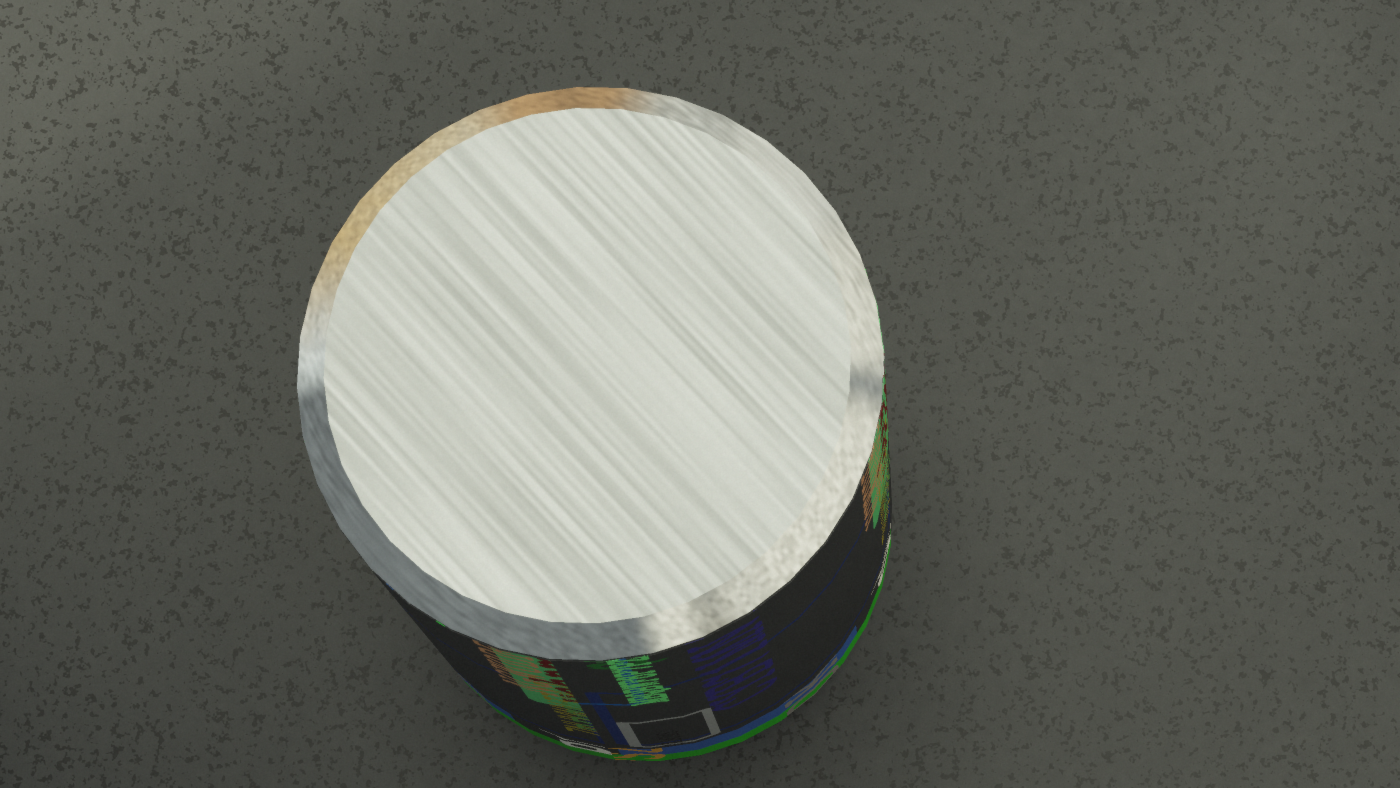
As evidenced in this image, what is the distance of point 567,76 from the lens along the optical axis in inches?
23.48

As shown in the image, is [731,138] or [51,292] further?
[51,292]

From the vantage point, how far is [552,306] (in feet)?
1.558

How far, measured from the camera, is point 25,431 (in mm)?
589

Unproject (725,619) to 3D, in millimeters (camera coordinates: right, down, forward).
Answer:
(3, 28, 468)

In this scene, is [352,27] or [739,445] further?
[352,27]

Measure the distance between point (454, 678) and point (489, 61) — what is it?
9.8 cm

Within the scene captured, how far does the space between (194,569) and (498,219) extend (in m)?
0.127

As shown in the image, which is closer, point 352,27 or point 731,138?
point 731,138

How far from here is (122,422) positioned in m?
0.589

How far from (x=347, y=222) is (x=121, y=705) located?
0.126 meters

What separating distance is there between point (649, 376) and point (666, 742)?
0.093 meters

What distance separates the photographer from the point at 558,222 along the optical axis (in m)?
0.477

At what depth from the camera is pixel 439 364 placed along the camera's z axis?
0.474 meters

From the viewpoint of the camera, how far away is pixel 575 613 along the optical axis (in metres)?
0.466

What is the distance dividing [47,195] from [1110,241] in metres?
0.167

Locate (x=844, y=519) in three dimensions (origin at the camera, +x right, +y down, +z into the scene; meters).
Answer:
(0.018, 0.016, 0.475)

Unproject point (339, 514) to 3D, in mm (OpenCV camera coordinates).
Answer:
(-45, 15, 474)

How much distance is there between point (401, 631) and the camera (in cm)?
57.9

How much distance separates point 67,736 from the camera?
578 mm
